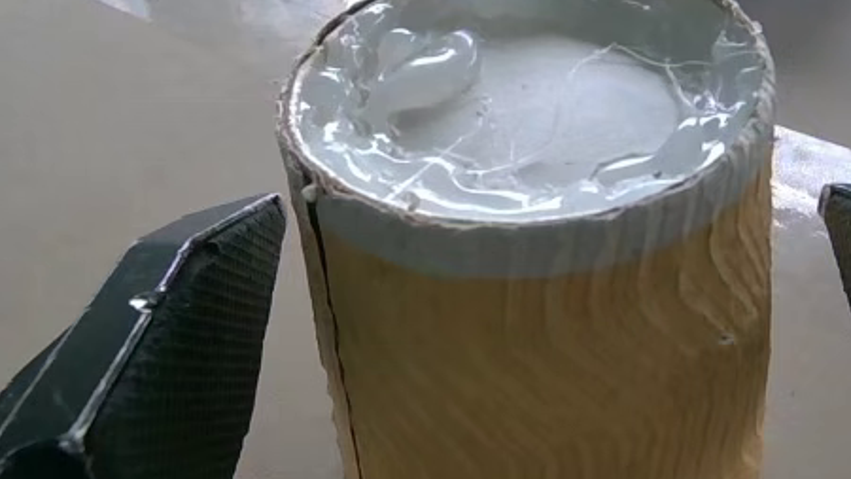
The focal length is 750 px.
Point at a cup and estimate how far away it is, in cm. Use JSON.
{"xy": [539, 301], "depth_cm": 7.1}
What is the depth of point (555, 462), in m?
0.08
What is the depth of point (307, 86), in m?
0.08
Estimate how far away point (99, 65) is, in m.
0.25
